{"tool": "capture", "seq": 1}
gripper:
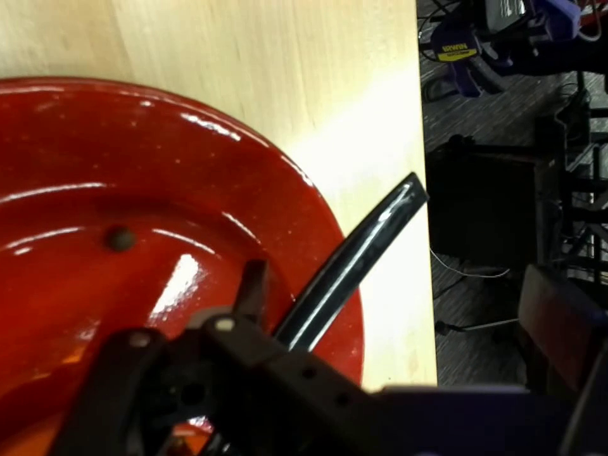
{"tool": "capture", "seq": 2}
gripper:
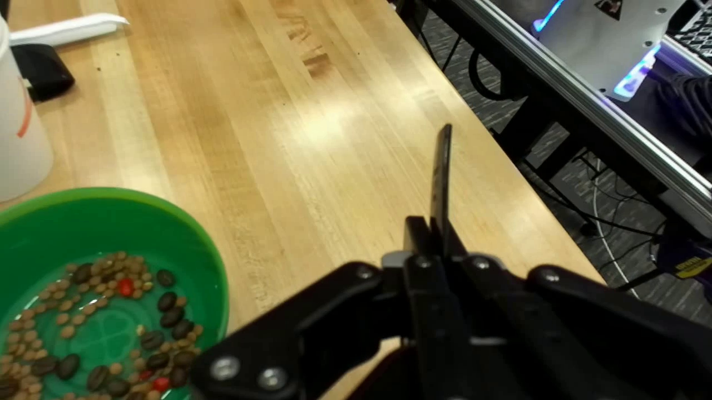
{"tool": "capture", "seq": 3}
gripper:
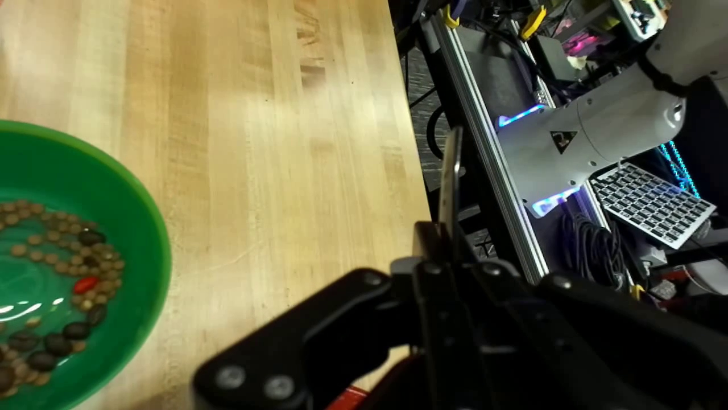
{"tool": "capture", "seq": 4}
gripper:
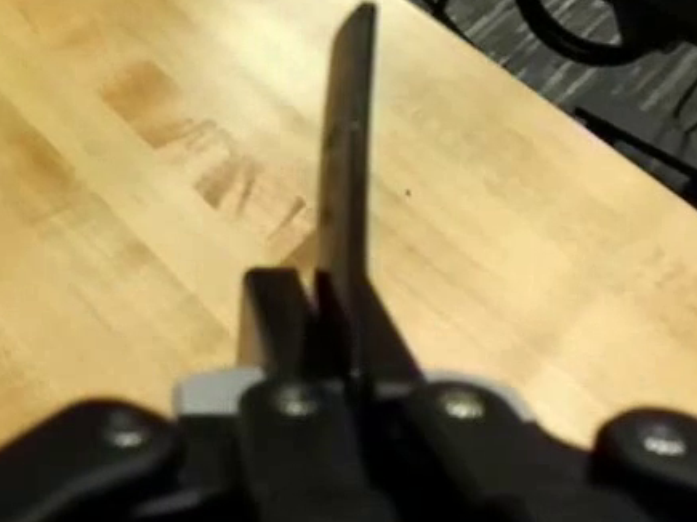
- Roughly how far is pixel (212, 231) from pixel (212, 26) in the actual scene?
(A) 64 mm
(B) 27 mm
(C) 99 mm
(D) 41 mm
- C
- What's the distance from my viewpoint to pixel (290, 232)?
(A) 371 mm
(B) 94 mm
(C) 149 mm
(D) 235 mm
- A
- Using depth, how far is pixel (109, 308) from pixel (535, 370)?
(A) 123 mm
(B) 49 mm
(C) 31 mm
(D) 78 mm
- A
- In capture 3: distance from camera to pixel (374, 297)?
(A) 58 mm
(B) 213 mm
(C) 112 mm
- C
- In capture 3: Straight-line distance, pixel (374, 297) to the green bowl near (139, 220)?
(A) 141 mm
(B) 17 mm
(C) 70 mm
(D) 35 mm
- A
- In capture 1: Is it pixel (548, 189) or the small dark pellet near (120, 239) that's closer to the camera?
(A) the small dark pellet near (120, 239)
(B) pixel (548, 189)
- A
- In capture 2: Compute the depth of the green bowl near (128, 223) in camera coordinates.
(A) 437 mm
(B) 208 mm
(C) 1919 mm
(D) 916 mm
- B
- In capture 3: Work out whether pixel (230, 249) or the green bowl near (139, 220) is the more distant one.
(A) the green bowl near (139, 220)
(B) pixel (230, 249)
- B
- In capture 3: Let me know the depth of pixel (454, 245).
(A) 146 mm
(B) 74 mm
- A
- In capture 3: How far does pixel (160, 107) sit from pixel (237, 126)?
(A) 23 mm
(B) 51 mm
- B
